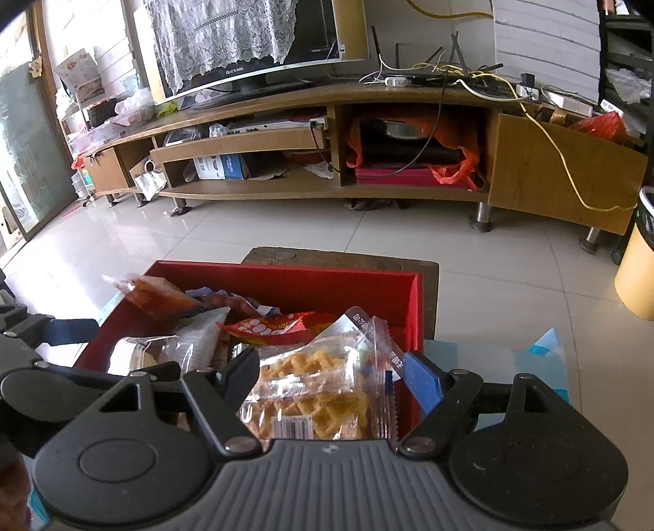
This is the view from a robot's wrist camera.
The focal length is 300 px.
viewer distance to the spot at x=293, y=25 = 65.9 centimetres
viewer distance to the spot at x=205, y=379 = 8.6 centimetres
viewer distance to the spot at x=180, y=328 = 25.9 centimetres
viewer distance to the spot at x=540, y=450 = 4.6 centimetres
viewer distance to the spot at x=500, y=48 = 61.8 centimetres
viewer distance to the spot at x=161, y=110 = 118.1 centimetres
